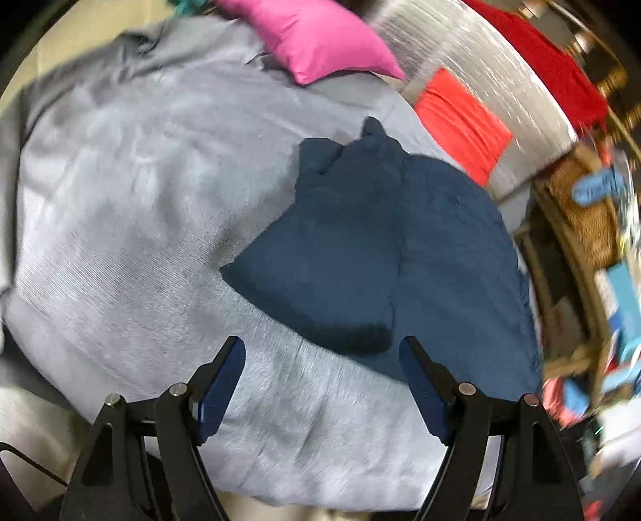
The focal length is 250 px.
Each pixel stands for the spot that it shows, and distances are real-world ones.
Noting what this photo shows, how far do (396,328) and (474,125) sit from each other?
896mm

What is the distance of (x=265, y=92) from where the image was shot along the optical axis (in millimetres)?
278

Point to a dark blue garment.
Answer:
(384,256)

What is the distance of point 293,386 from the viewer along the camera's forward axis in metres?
0.141

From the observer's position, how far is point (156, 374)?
0.108m

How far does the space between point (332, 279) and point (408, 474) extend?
0.181 m

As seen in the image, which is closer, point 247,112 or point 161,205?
point 161,205

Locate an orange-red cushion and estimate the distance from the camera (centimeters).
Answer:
(460, 120), 63.0 centimeters

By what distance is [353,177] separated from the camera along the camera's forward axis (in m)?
0.183

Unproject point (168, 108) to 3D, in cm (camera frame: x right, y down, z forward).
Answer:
(-16.8, -18.5, 18.7)

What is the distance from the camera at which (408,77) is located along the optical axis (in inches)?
26.74

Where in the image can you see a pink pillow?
(316,38)

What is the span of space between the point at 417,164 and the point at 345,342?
0.228 m

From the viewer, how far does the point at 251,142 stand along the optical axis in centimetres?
21.3

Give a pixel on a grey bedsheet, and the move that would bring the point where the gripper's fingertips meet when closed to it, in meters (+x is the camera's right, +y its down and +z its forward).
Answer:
(132, 209), offset (-0.131, -0.081, 0.001)

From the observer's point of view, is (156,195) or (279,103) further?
(279,103)

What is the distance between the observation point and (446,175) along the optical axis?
0.257 m

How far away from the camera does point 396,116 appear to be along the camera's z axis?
1.494ft

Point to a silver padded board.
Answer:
(480, 67)

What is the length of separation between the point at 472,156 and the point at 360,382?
86.2cm

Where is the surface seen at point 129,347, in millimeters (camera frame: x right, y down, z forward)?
(-109, 42, 105)
